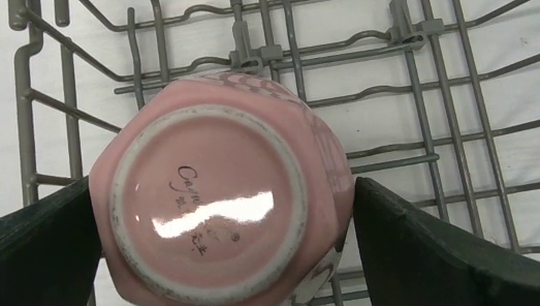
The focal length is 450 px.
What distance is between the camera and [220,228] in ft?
0.359

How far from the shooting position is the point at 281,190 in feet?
0.360

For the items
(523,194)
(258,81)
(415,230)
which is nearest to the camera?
(415,230)

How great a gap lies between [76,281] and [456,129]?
0.186 m

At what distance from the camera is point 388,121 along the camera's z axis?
230 mm

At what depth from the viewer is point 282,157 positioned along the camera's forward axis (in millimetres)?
111

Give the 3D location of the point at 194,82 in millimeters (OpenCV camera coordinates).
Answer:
(-21, -19, 122)

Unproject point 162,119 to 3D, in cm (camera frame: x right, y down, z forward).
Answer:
(-2.8, -0.9, 11.3)

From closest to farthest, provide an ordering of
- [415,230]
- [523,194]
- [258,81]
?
[415,230], [258,81], [523,194]

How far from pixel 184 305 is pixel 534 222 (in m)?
0.186

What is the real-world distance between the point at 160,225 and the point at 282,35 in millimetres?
156

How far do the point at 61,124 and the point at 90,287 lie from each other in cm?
13.7

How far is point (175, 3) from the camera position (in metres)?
0.243

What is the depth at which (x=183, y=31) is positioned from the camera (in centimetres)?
24.1

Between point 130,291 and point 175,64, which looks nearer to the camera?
point 130,291

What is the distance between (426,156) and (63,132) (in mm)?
191

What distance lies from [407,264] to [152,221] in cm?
6.1

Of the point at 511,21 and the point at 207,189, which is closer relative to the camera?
the point at 207,189

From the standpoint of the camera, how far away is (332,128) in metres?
0.231

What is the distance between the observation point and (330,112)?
0.763 feet

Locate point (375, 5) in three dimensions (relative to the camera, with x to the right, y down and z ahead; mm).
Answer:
(56, -79, 238)

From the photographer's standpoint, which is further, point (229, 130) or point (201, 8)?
point (201, 8)

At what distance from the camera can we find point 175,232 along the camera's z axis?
0.109m
